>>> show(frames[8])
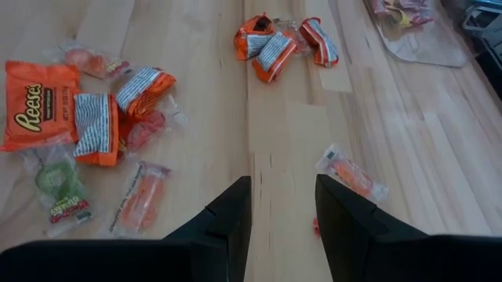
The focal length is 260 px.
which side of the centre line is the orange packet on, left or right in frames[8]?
Left

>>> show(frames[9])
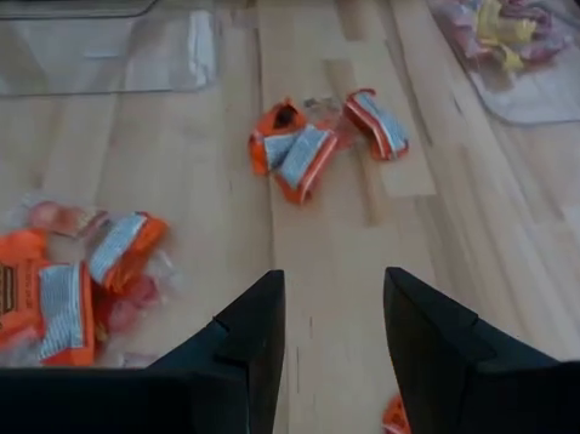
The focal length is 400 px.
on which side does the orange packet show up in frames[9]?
Left

